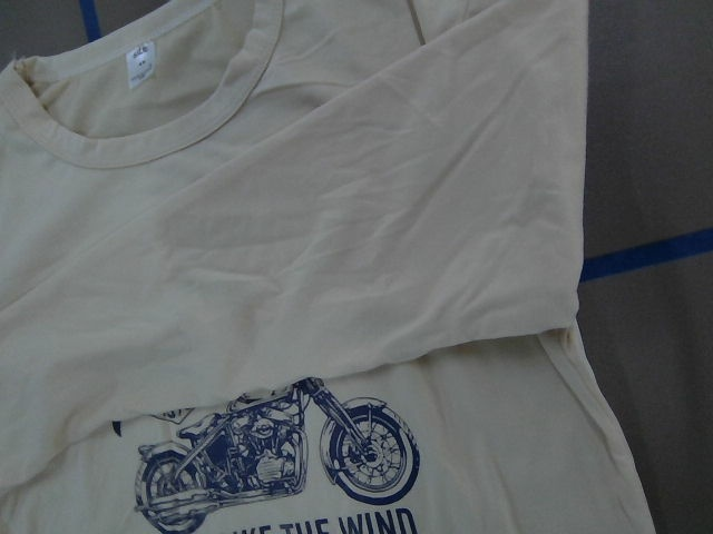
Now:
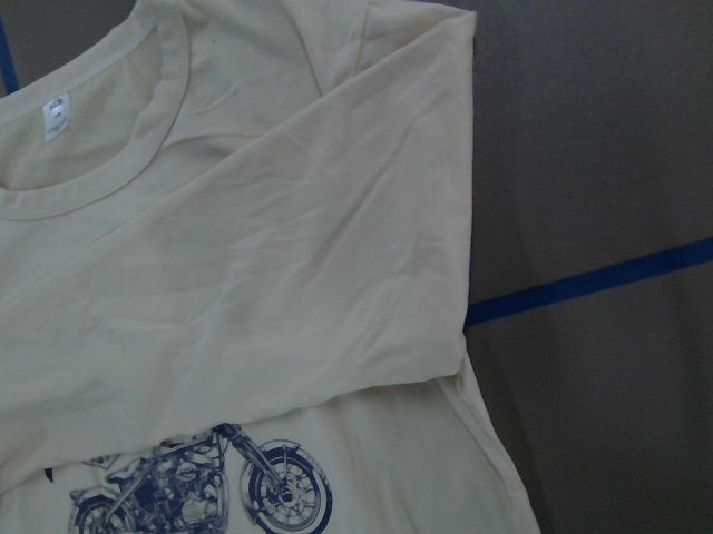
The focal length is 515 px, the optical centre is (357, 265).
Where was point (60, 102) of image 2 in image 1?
[145, 50]
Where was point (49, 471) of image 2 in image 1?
[117, 424]
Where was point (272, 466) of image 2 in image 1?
[355, 425]
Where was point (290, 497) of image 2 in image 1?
[373, 457]
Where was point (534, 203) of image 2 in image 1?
[650, 155]
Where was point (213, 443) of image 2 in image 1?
[293, 399]
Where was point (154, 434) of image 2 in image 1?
[233, 387]
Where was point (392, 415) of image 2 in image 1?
[489, 372]
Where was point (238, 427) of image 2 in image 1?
[321, 383]
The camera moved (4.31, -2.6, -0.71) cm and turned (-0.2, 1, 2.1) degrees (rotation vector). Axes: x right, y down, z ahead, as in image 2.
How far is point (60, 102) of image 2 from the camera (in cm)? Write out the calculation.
In image 1: (145, 50)
Lens distortion: small
Corrected for the turn = (145, 50) rotated by (0.2, -1, -2.1) degrees = (126, 54)
Disparity in x = 126 - 60 = 66 px
Pixels from centre = 126 - 357 = -231 px
Depth = (focal length * move right - pixels from centre * move ahead) / disparity = (515 * 4.31 - (-231) * (-0.71)) / 66 = (2219.65 - 164.01) / 66 = 2055.64 / 66 = 31.1 cm
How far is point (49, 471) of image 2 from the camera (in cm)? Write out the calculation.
In image 1: (117, 424)
Lens distortion: small
Corrected for the turn = (117, 424) rotated by (0.2, -1, -2.1) degrees = (112, 432)
Disparity in x = 112 - 49 = 63 px
Pixels from centre = 112 - 357 = -245 px
Depth = (focal length * move right - pixels from centre * move ahead) / disparity = (515 * 4.31 - (-245) * (-0.71)) / 63 = (2219.65 - 173.95) / 63 = 2045.7 / 63 = 32.5 cm
